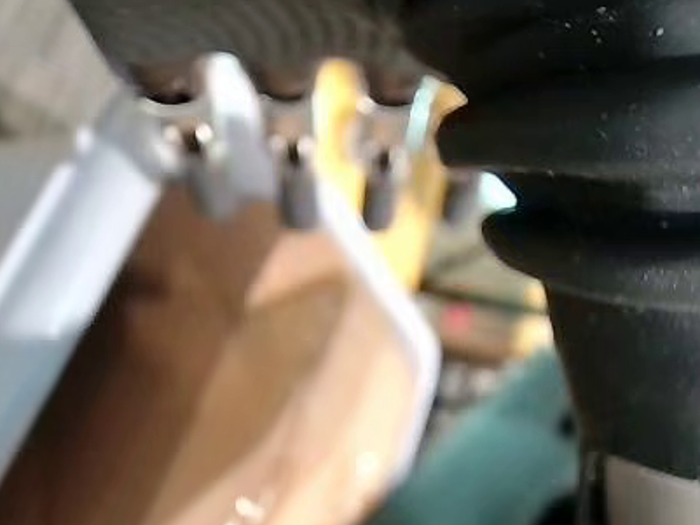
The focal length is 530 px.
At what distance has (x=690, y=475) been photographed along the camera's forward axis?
6.8 centimetres

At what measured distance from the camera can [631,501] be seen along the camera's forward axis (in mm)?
76

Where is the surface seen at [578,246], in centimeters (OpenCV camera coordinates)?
(2.5, -0.1, 6.0)

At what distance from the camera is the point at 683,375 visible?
64 millimetres

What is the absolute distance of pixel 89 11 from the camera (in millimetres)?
88

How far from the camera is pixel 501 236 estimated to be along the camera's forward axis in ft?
0.23

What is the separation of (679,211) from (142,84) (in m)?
0.10

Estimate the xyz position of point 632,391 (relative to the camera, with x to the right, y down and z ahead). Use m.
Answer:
(0.036, 0.017, 0.068)

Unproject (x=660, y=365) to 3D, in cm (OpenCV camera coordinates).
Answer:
(3.7, 1.3, 6.5)

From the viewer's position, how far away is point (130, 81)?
0.363 feet

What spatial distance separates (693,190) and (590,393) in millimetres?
31

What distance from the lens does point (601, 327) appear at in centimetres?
6.8

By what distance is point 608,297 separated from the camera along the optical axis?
0.194ft

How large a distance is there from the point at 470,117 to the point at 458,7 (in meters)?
0.01

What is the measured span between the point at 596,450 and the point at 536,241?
36mm

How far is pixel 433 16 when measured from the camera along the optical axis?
66 mm

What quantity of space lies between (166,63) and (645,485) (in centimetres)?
10.6

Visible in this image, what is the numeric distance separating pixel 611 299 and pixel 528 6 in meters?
0.03
